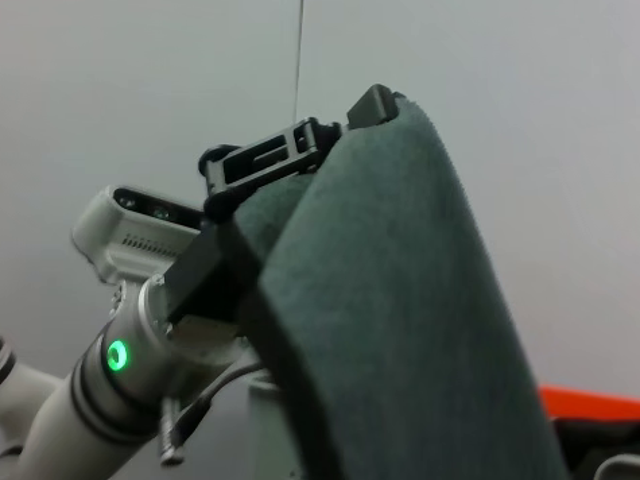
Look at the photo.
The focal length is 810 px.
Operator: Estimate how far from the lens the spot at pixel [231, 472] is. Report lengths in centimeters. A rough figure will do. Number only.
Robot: 73
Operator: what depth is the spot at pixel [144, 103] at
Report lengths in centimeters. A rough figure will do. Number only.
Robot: 71
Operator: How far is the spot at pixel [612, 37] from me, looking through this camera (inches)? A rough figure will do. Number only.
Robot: 31
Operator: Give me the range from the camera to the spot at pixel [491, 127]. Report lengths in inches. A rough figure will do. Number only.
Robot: 30
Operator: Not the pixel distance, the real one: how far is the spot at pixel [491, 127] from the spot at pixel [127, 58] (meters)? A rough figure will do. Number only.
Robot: 0.34
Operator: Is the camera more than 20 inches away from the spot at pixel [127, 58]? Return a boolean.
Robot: true
